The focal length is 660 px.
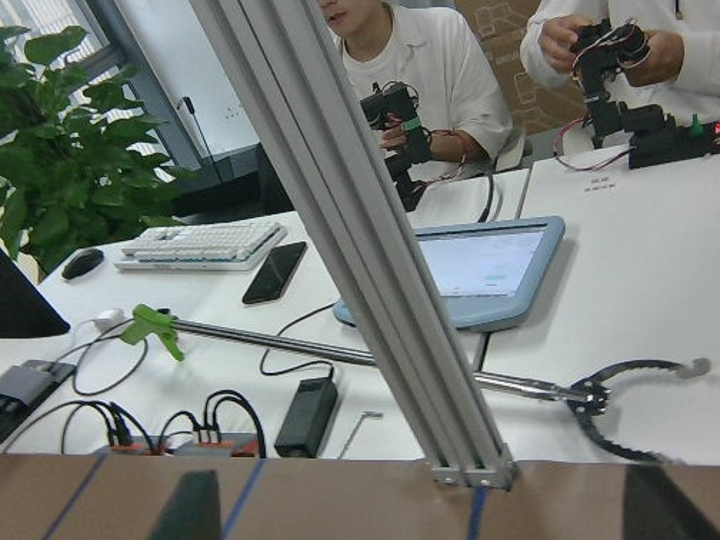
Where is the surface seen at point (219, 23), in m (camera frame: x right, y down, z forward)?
(-0.079, -0.138, 0.368)

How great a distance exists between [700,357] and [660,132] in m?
0.440

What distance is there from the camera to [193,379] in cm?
100.9

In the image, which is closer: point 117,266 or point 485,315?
point 485,315

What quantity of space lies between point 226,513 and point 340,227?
0.363m

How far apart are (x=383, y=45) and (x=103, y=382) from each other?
3.046ft

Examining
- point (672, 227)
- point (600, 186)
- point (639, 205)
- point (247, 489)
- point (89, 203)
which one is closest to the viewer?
point (247, 489)

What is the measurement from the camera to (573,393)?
0.668m

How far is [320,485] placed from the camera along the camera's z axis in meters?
0.633

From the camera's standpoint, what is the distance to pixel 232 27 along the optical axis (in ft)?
1.199

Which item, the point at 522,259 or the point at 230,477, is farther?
the point at 522,259

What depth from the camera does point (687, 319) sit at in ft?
2.360

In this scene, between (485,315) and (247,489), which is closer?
(247,489)

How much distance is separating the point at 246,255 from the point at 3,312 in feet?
1.348

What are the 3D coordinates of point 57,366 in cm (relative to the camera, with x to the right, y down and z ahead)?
(-53.5, 17.0, 119.1)

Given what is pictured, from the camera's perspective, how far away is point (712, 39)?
3.860 feet

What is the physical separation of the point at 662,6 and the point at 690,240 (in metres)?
0.654

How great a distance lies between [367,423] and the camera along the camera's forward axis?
781 millimetres

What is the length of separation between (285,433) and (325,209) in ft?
1.408

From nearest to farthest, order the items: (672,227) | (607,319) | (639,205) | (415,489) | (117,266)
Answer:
(415,489)
(607,319)
(672,227)
(639,205)
(117,266)

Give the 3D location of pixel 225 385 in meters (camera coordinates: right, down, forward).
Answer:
(-0.194, 0.165, 0.964)

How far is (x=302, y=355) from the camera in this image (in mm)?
945

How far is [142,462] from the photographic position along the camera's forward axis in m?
0.767
